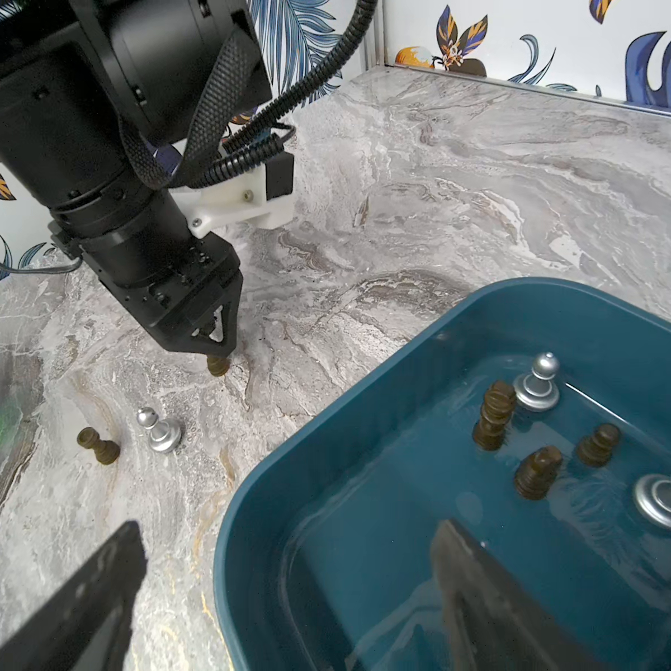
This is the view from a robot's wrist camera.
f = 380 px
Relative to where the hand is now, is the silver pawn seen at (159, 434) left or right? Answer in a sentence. It's left for the silver pawn seen at (159, 434).
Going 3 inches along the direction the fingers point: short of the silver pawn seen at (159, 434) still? Yes.
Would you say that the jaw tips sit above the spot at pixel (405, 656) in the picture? Yes.
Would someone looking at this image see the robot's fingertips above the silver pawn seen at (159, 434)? No.
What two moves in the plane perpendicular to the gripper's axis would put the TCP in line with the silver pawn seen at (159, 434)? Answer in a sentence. You'd move 3.9 inches left and 3.9 inches down.
